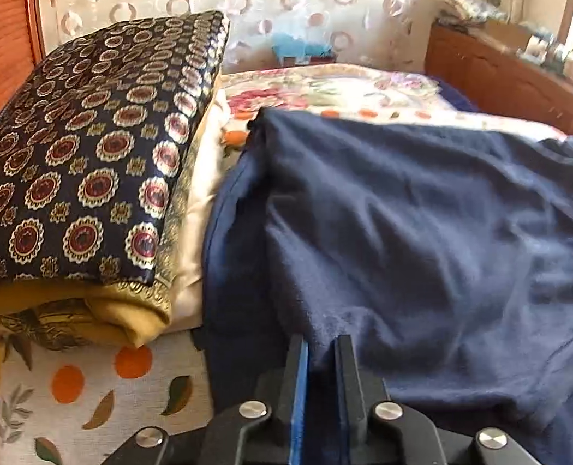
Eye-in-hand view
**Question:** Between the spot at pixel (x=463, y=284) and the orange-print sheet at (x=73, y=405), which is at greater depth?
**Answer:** The spot at pixel (x=463, y=284).

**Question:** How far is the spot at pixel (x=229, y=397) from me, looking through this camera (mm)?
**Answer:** 126 mm.

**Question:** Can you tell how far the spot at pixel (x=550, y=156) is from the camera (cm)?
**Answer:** 28.7 cm.

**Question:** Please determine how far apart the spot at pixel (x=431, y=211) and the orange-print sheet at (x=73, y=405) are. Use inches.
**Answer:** 9.5 in.

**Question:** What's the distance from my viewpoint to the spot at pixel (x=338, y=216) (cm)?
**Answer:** 19.0 cm.

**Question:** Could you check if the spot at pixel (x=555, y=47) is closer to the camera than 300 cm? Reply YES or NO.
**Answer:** YES.

